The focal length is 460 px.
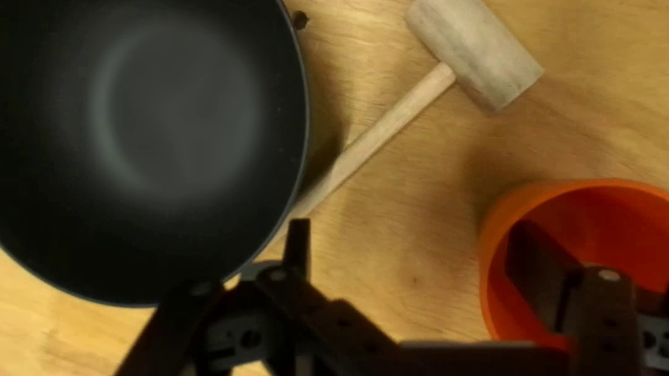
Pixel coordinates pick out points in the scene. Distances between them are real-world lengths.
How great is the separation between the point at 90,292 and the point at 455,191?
0.186m

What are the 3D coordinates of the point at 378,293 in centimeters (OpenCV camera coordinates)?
(2.5, 6.0, 25.9)

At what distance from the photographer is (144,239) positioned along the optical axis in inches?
9.70

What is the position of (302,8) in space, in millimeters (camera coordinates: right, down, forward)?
(-17, -94, 240)

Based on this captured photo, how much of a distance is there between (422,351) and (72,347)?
0.286m

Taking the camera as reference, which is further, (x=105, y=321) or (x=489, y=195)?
(x=105, y=321)

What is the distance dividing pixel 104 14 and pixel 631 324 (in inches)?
10.27

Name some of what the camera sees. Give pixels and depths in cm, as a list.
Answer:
- small wooden mallet [476, 42]: 20.4 cm

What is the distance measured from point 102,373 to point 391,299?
0.643 ft

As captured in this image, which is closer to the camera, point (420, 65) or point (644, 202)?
point (644, 202)

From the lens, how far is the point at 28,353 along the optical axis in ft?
0.990

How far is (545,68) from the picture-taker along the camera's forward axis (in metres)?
0.227

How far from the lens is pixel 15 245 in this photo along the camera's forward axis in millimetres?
209

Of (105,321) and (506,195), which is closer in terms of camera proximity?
(506,195)

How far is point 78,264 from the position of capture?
220 millimetres

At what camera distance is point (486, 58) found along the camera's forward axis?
20.5 cm

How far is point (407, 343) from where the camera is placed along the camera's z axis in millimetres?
100

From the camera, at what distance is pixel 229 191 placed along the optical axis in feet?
0.838
